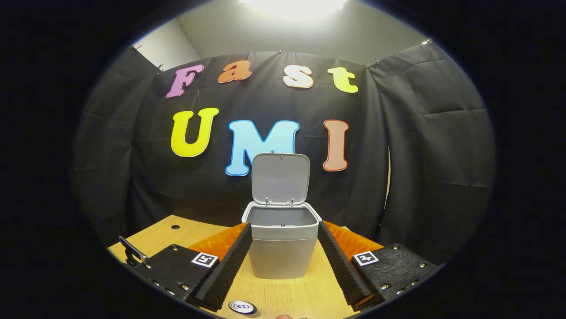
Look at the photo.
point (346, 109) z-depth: 0.68m
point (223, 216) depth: 0.66m
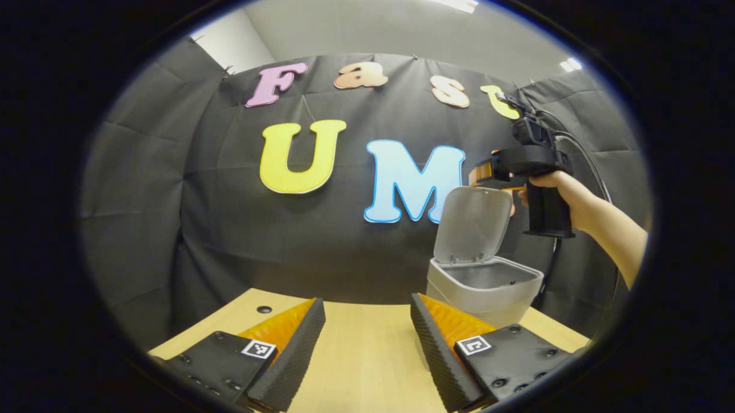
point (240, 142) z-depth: 0.68m
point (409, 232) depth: 0.69m
